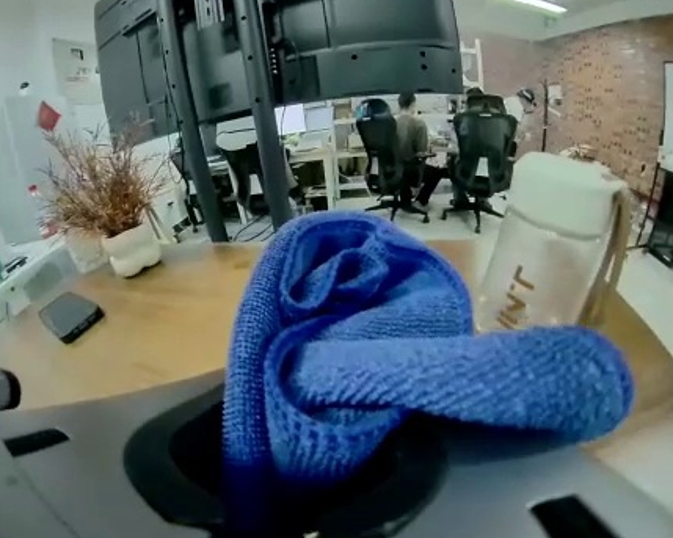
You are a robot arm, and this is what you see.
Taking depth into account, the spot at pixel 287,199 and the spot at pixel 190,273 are 293mm apart.
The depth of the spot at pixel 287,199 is 538mm.
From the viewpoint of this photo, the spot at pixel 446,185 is 2690mm away.
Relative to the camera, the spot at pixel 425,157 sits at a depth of 1964mm.
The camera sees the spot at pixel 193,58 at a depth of 418mm.
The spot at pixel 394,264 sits 101mm from the camera.
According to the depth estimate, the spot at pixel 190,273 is 334mm from the camera.
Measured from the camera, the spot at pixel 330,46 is 412mm away.
